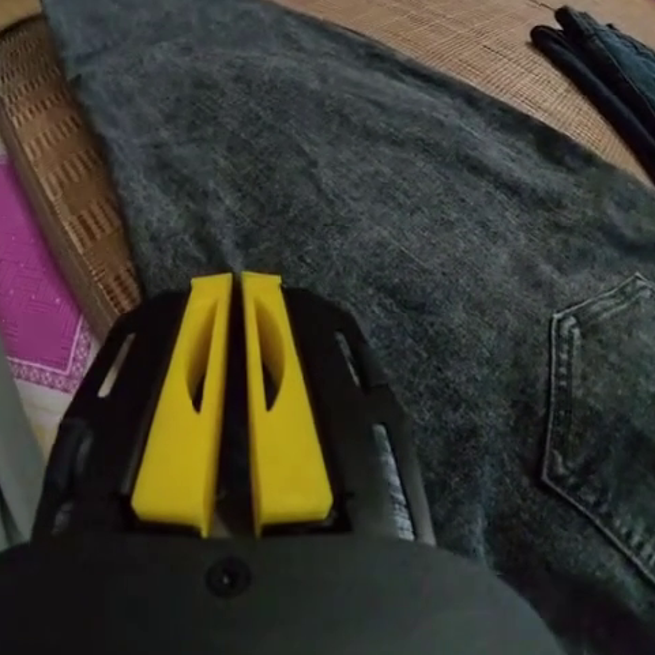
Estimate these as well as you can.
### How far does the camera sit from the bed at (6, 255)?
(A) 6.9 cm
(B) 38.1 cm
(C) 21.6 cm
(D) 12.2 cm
(C)

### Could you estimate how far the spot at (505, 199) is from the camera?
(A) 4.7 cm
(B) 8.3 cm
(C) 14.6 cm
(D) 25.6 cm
(D)

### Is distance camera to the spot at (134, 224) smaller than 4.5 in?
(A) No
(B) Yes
(A)

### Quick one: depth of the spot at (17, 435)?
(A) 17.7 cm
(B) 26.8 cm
(B)

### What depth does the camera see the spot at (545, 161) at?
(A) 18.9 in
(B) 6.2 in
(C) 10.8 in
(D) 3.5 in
(C)

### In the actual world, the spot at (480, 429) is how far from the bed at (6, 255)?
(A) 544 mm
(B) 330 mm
(B)

